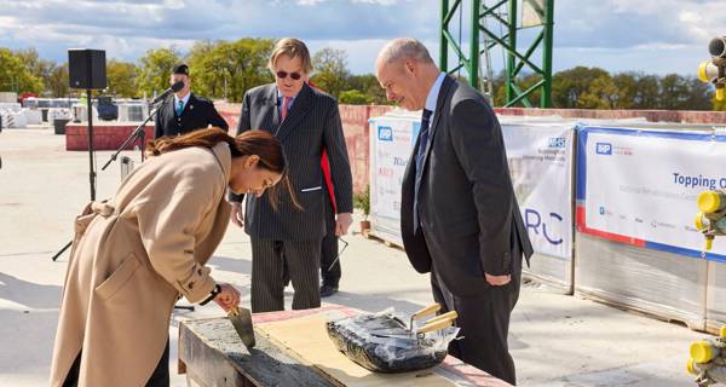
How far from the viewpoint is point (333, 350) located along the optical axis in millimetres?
3318

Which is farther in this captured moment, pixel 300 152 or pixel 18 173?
pixel 18 173

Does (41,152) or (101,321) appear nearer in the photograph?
(101,321)

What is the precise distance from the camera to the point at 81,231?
3.11 m

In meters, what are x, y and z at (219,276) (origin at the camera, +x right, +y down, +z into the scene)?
(-1.39, 0.81, 7.99)

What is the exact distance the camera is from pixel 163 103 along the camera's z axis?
24.9 feet

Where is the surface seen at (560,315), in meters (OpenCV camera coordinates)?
(1.57, 0.96, 6.51)

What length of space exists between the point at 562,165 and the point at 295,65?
10.6 feet

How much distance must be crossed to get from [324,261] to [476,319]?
155 inches

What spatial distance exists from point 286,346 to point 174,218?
917 mm

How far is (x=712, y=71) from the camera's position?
233 centimetres

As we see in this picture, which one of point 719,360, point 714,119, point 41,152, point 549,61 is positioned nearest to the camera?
point 719,360

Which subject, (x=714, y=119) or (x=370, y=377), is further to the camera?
(x=714, y=119)

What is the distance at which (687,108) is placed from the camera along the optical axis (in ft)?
87.3

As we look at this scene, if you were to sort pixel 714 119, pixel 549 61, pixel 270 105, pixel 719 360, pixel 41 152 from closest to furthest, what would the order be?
pixel 719 360, pixel 270 105, pixel 714 119, pixel 549 61, pixel 41 152

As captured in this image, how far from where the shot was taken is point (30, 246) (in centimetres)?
961

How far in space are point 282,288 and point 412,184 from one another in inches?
59.4

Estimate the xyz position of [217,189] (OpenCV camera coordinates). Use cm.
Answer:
(-50, -1, 285)

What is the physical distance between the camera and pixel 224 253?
9195mm

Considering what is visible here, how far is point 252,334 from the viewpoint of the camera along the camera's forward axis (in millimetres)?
3346

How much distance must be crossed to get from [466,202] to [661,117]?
770 cm

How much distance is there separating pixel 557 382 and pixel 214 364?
2.38m

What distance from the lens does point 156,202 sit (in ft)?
9.12
